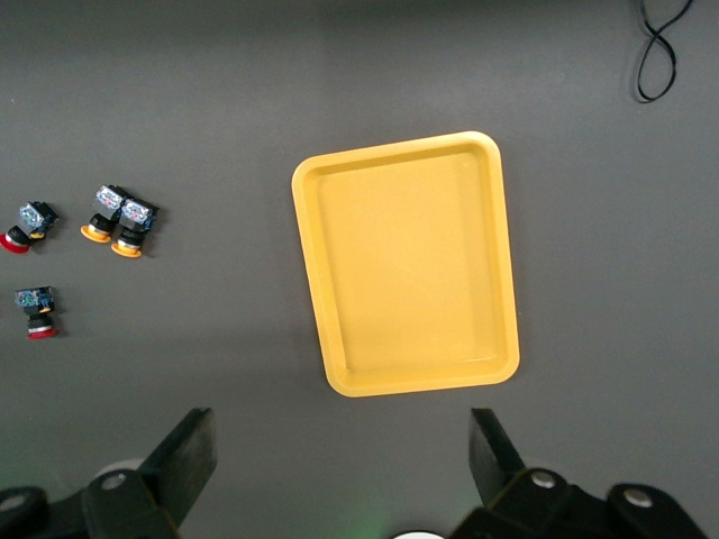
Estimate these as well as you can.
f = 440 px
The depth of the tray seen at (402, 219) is 58.5 cm.
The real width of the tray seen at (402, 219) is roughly 26.6 cm.
